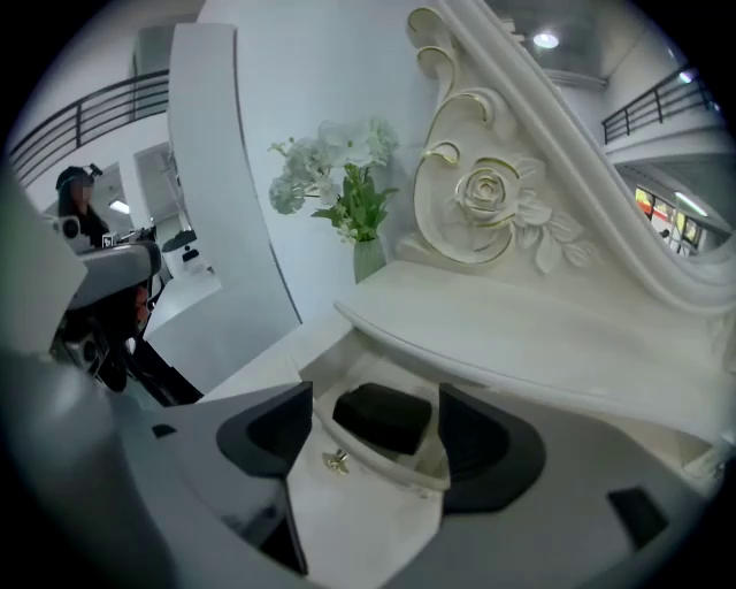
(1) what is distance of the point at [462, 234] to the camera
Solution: 17.7 centimetres
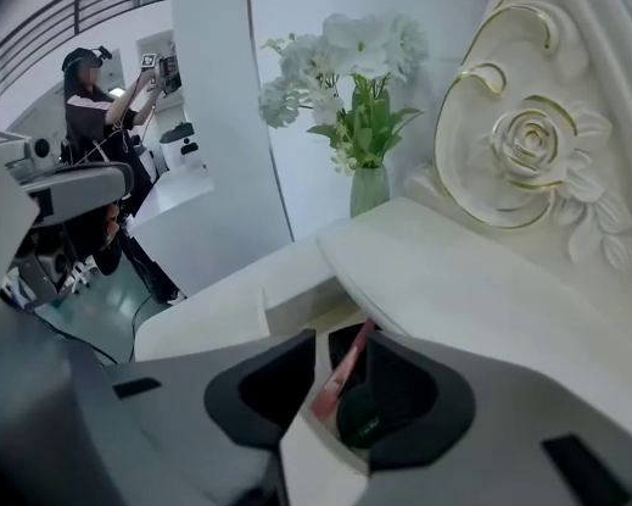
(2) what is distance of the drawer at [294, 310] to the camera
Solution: 16.9 centimetres
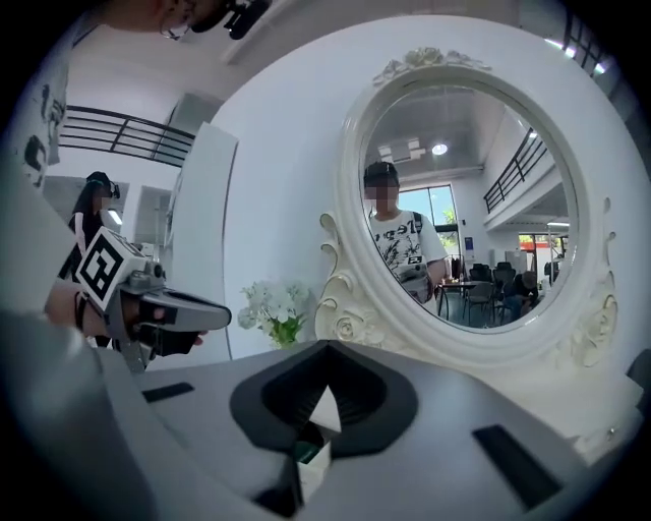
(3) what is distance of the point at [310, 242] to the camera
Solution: 40.0 centimetres
